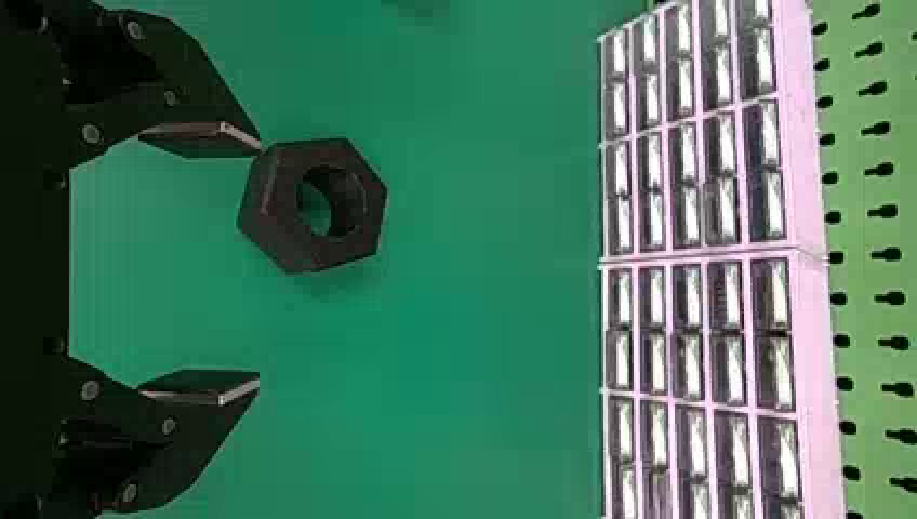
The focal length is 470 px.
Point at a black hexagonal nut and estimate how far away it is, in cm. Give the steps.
Location: (325, 165)
Edges: (240, 211), (386, 201)
Size in pixels = √((386 - 240)² + (211 - 201)²) = 146 px
True size ≈ 9.8 cm
Depth = focal length · true size / size in pixels = 470 · 9.8 / 146 = 31.5 cm
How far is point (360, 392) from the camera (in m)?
0.377
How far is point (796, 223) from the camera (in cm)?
47.4
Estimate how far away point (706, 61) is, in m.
0.548
